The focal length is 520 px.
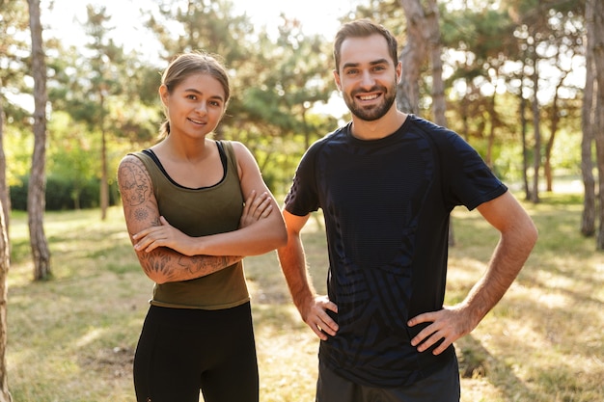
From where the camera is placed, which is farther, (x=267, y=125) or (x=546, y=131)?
(x=546, y=131)

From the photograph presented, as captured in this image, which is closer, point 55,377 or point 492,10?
point 55,377

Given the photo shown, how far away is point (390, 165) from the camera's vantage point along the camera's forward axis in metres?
2.08

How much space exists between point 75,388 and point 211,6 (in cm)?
1686

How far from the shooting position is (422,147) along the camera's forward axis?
207 cm

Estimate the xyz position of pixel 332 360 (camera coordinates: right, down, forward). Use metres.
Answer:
(0.13, 0.68, 2.20)

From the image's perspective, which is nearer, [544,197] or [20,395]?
[20,395]

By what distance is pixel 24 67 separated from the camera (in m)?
15.4

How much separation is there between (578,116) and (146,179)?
28226 millimetres

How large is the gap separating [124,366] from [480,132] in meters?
28.1

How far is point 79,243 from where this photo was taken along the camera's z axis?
55.9 feet

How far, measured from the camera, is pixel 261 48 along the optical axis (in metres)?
21.1

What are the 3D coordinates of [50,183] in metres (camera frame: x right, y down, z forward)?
(-20.88, -1.44, 43.00)

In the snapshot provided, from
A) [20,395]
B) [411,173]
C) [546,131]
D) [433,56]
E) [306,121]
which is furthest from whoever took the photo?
[546,131]

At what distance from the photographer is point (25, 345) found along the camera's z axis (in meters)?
6.27

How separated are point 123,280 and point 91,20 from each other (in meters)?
16.7

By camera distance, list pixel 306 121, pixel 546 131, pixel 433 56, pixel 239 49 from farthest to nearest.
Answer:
1. pixel 546 131
2. pixel 306 121
3. pixel 239 49
4. pixel 433 56

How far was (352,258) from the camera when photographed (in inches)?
83.4

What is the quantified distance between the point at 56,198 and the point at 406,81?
41.0 metres

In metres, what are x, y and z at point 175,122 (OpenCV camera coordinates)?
(-0.58, -0.36, 2.37)

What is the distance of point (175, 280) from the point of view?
2.23 m

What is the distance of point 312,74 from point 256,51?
8.68ft

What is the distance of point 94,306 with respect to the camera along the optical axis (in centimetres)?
814
